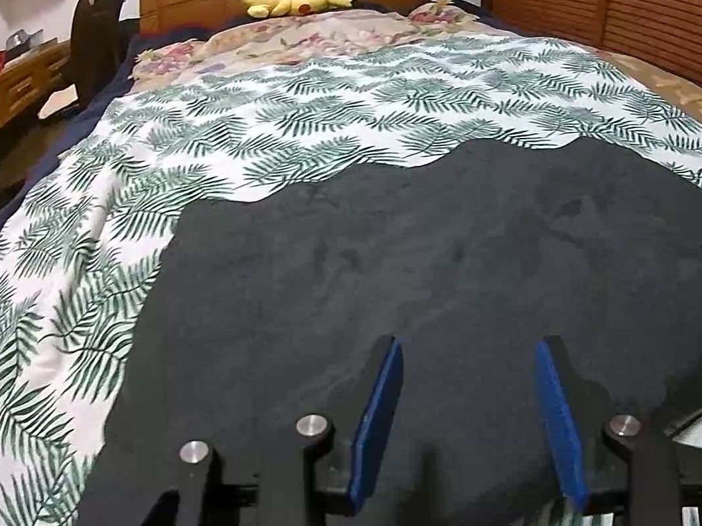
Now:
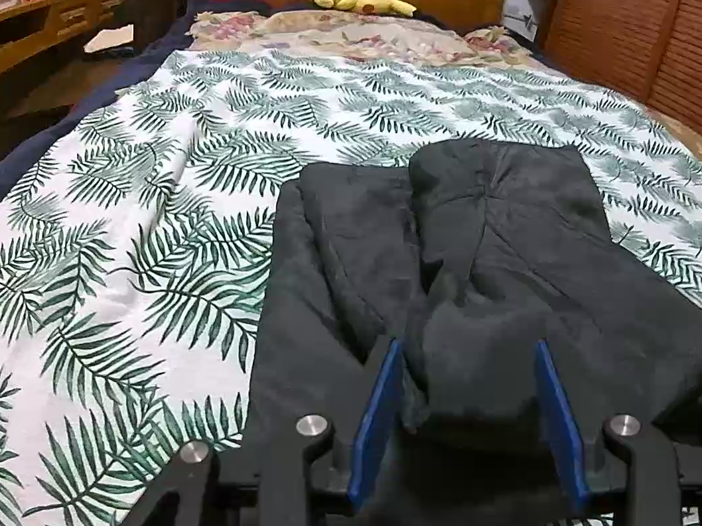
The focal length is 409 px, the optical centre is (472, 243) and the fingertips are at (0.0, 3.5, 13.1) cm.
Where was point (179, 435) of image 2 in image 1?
[78, 484]
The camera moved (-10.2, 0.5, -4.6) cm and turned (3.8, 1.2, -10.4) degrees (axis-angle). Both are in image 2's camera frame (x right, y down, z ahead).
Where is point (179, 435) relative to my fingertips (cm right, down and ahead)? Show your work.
Same point in image 1: (78, 484)
Lens distortion: too large to triangulate
Estimated depth ≈ 14.9 cm
Right of the camera ≈ -14.8 cm
Down from the camera ≈ 9.7 cm
Offset = (right, down, depth) - fingertips = (-14.8, 9.7, 14.9) - (0.0, 3.5, 13.1) = (-14.8, 6.2, 1.8) cm
Between the fingers? no
